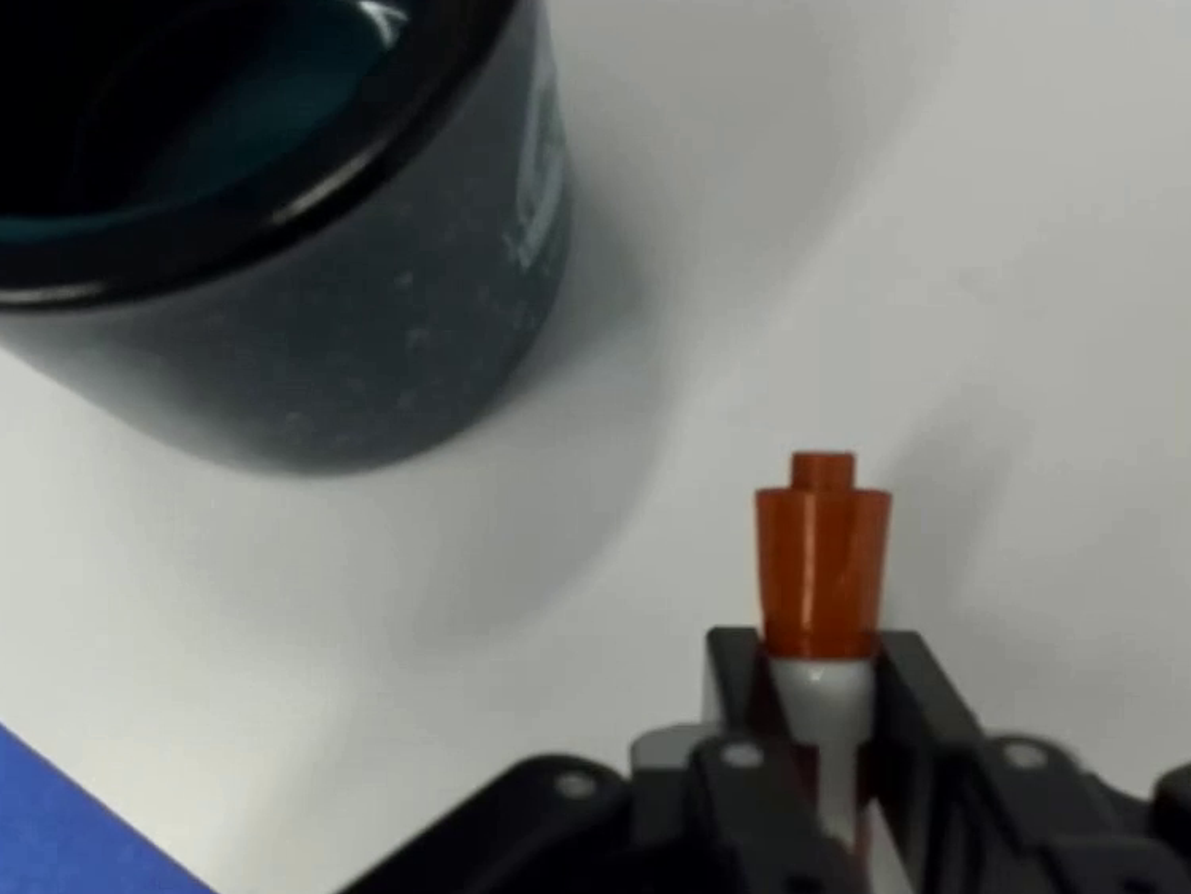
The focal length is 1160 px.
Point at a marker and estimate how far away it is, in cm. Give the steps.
Location: (820, 513)
Edges: (767, 651), (877, 651)
Span in pixels = 877 − 767 = 110 px
True span ≈ 1.5 cm
Distance = focal length × true span / span in pixels = 1160 × 1.5 / 110 = 15.8 cm
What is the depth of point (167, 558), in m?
0.205
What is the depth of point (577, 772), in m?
0.122
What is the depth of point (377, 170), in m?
0.116
